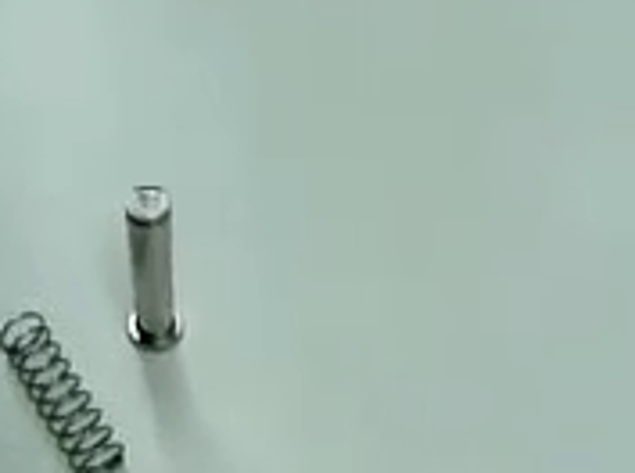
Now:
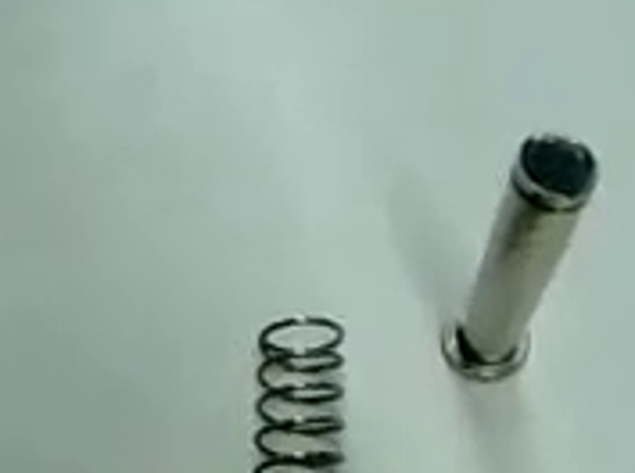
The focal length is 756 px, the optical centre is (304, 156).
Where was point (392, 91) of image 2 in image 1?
[113, 178]
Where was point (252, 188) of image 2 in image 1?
[21, 245]
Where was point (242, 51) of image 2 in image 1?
[14, 157]
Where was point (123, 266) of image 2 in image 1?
out of view
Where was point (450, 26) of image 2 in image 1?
[156, 132]
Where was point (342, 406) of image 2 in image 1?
[80, 371]
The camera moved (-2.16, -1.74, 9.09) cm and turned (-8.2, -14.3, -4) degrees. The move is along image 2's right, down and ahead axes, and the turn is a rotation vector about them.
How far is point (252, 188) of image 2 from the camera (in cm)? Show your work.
In image 1: (21, 245)
Lens distortion: too large to triangulate
Estimated depth ≈ 16.6 cm
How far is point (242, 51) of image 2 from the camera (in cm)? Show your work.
In image 1: (14, 157)
Lens distortion: too large to triangulate
Estimated depth ≈ 19.2 cm
